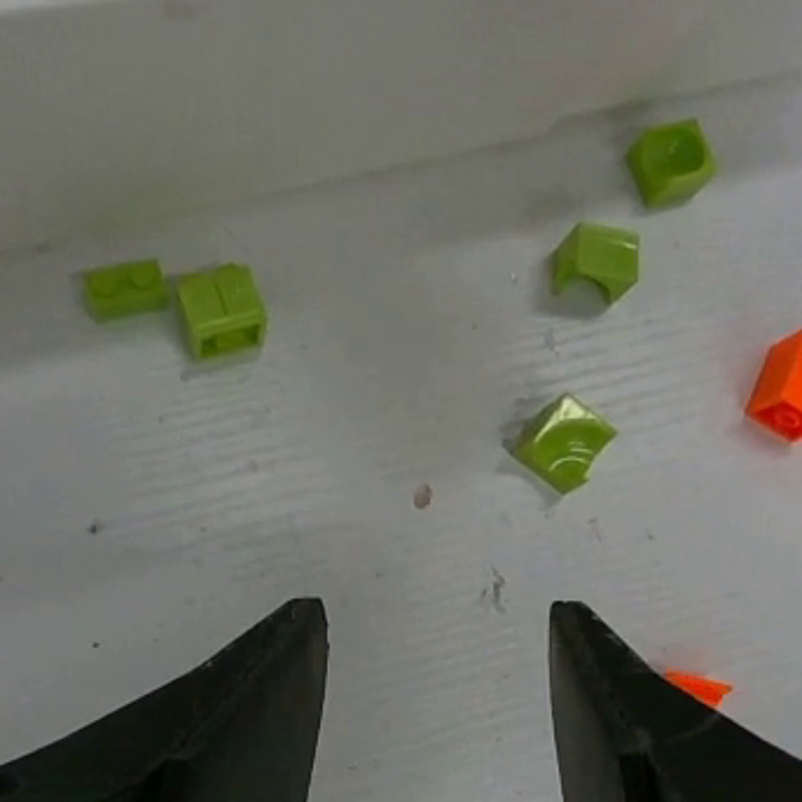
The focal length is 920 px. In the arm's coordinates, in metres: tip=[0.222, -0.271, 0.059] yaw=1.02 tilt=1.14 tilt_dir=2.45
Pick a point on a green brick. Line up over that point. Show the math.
Green brick: pixel (564, 438)
Where the gripper would land: (387, 649)
Error right in the picture ~ 0.038 m
Error up in the picture ~ 0.048 m
Picture right, in the arm's axes = (cos(yaw), sin(yaw)) = (cos(1.02), sin(1.02)) = (0.523, 0.852)
Picture up, in the arm's axes = (-sin(yaw), cos(yaw)) = (-0.852, 0.523)
Move = error right * picture right + error up * picture up = 0.038 * (0.523, 0.852) + 0.048 * (-0.852, 0.523) = (-0.021, 0.057) m
New position = tip + move = (0.222, -0.271) + (-0.021, 0.057) = (0.201, -0.214) m
Distance to move = sqrt((-0.021)**2 + 0.057**2) = 0.061 m
Lined up already (within 0.02 m)? 0.061 >= 0.02, so no
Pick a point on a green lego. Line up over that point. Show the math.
Green lego: pixel (674, 162)
Where the gripper would land: (387, 649)
Error right in the picture ~ 0.070 m
Error up in the picture ~ 0.125 m
Picture right, in the arm's axes = (cos(yaw), sin(yaw)) = (cos(1.02), sin(1.02)) = (0.523, 0.852)
Picture up, in the arm's axes = (-sin(yaw), cos(yaw)) = (-0.852, 0.523)
Move = error right * picture right + error up * picture up = 0.070 * (0.523, 0.852) + 0.125 * (-0.852, 0.523) = (-0.070, 0.125) m
New position = tip + move = (0.222, -0.271) + (-0.070, 0.125) = (0.152, -0.146) m
Distance to move = sqrt((-0.070)**2 + 0.125**2) = 0.143 m
Lined up already (within 0.02 m)? 0.143 >= 0.02, so no
